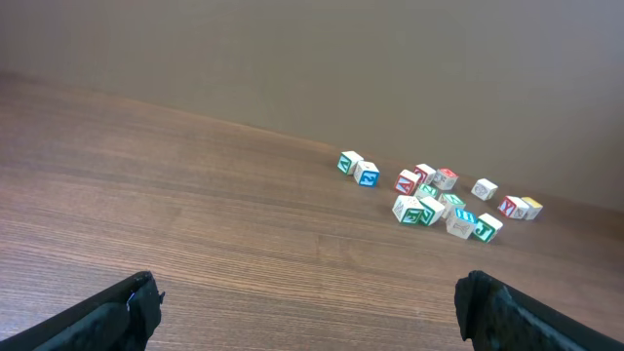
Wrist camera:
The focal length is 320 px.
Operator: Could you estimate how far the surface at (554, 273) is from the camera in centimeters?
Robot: I'd say 45.3 cm.
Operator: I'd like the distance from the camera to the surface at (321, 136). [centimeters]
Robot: It's about 62.9 cm away.
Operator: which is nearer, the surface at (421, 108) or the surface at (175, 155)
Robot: Should be the surface at (175, 155).
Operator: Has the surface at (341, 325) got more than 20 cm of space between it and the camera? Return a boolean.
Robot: True
